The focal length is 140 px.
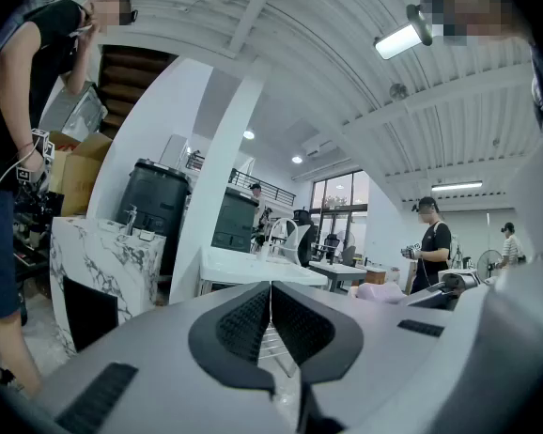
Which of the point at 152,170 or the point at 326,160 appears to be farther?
the point at 326,160

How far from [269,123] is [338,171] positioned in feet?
13.060

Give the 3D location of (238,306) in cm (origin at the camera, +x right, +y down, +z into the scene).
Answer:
(-1.8, 4.9, 7.0)

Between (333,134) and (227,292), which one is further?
(333,134)

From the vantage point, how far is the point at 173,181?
3.527 feet

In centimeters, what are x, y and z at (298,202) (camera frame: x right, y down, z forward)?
(147.5, -79.8, 769.4)

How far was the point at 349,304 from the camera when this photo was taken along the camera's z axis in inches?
2.64

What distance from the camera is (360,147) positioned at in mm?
2214

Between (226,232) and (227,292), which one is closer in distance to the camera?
(227,292)

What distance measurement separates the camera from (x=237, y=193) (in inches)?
51.84

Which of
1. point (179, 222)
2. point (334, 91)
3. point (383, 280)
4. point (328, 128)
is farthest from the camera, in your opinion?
point (383, 280)

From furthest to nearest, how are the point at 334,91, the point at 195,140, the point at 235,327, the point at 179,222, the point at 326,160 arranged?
the point at 326,160, the point at 195,140, the point at 334,91, the point at 179,222, the point at 235,327

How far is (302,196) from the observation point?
781.9cm

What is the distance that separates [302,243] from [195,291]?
125.2 centimetres

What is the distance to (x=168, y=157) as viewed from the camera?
1828 mm

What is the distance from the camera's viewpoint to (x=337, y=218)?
20.366ft

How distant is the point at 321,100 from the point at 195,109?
8.380 ft

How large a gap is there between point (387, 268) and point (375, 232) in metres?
1.344

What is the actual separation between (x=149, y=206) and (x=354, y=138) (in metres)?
3.043

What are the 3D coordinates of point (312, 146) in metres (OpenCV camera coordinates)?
(1.813, -3.117, 5.702)

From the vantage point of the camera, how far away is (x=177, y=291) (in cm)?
80.8

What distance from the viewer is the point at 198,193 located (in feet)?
2.948

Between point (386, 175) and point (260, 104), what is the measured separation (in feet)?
14.234
